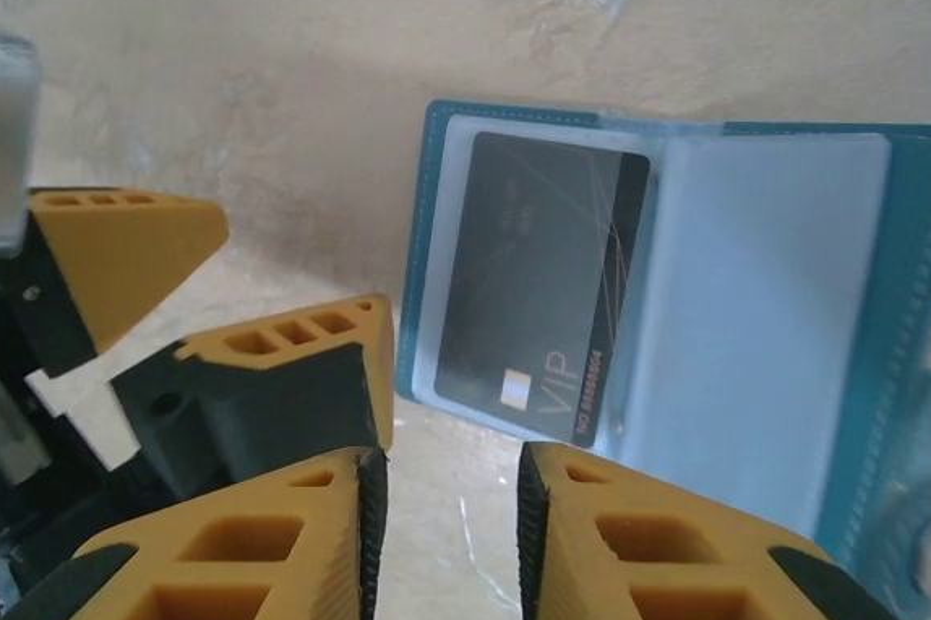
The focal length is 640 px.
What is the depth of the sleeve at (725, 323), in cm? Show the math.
Actual span ≈ 14.4 cm
Endpoints: (406, 280), (924, 350)
Span in pixels = √((924 - 406)² + (350 - 280)²) = 523 px
Distance from the camera = focal length × actual span / span in pixels = 640 × 14.4 / 523 = 17.6 cm
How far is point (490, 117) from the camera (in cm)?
19.7
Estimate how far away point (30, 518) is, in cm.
12.3
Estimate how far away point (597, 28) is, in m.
0.19
